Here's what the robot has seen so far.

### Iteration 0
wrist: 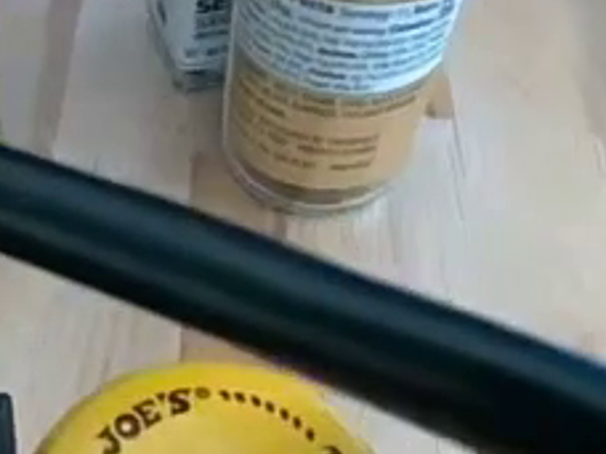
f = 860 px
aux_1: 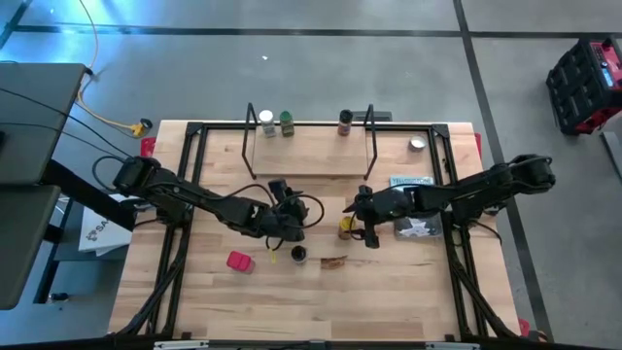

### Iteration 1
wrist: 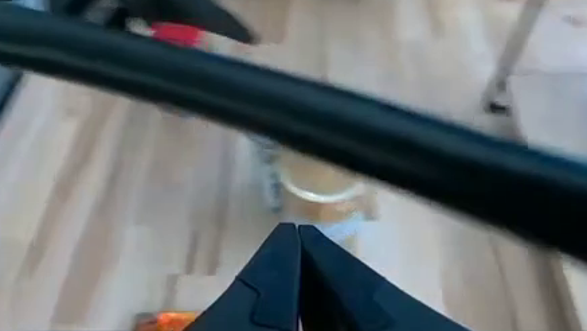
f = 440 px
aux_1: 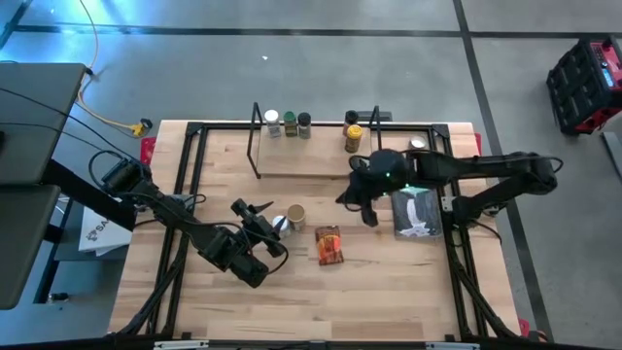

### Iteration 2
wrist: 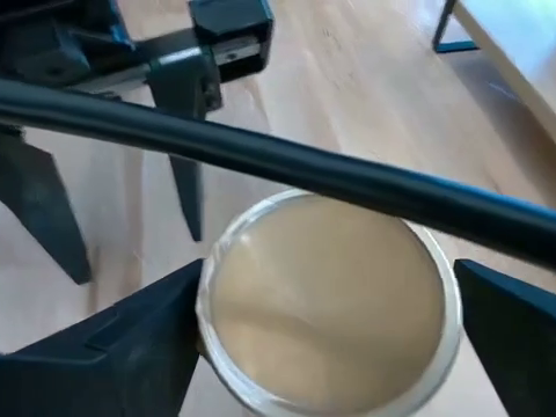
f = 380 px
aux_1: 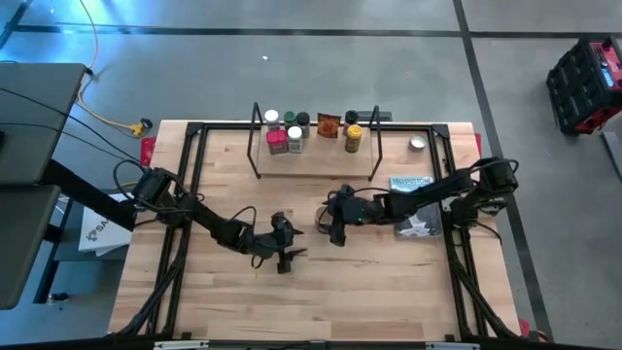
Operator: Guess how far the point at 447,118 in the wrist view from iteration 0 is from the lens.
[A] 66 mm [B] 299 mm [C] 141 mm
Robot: B
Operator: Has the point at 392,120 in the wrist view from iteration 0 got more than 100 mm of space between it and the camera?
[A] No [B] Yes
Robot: B
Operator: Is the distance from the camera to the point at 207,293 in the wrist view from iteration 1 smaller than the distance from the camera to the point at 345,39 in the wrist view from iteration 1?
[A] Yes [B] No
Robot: A
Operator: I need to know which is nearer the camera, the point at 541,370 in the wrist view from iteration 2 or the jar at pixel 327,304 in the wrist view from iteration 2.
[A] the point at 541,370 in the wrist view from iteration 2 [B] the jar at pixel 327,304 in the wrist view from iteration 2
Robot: A
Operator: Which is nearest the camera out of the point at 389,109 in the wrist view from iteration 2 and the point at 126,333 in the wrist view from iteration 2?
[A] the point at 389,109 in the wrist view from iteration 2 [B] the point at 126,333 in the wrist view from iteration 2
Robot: B
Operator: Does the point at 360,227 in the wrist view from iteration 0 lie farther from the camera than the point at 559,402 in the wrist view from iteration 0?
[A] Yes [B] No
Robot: A
